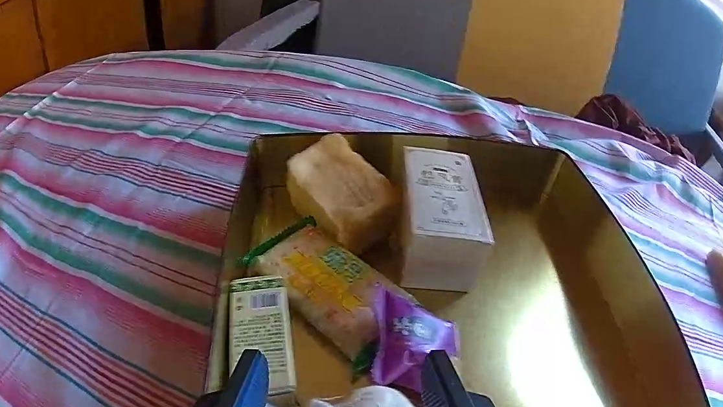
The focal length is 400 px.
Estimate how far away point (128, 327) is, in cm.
22.7
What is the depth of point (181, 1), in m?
0.985
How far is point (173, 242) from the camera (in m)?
0.281
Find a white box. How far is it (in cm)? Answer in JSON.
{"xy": [444, 216], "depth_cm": 23.9}
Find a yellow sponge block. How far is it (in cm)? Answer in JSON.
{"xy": [340, 190], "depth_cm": 26.5}
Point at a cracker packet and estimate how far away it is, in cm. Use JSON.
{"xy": [327, 287], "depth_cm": 23.2}
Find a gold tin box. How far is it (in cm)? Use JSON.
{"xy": [638, 267], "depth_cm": 22.5}
